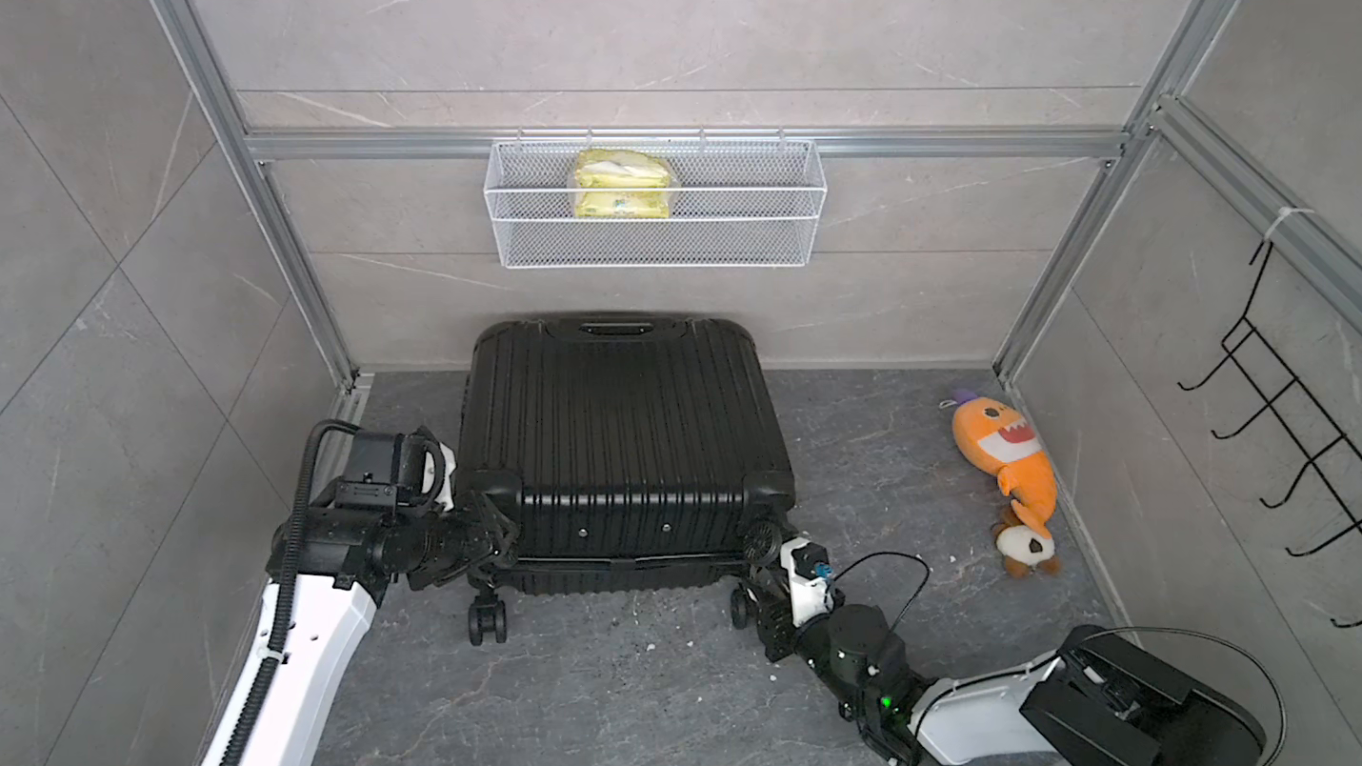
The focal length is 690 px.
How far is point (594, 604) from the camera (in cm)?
94.9
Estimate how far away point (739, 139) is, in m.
0.907
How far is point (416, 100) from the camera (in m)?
0.905
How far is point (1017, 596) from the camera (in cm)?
96.1
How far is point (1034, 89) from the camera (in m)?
0.897
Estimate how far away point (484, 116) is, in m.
0.919
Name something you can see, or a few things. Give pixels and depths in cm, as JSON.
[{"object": "black hard-shell suitcase", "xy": [617, 469], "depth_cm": 78.6}, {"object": "yellow packet in basket", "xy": [610, 182], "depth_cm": 89.5}, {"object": "white wire mesh basket", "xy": [589, 202], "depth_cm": 88.2}, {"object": "orange shark plush toy", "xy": [996, 438], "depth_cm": 103.3}]
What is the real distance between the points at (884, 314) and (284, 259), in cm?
96.4
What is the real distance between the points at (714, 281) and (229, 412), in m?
0.736
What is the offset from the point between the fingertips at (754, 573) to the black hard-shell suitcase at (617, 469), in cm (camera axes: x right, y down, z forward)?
-16.9, -13.5, -8.6
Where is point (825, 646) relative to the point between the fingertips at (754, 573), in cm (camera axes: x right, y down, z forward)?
5.7, 5.4, -12.1
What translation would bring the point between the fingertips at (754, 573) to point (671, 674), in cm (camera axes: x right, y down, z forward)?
-10.3, 13.3, 1.7
